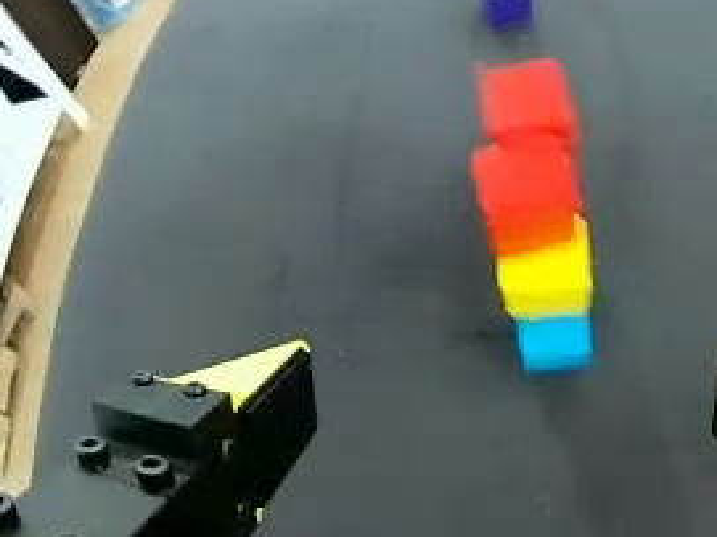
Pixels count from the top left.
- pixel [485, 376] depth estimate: 0.27 metres
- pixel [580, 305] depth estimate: 0.20 metres
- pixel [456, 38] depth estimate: 0.36 metres
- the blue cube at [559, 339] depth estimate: 0.23 metres
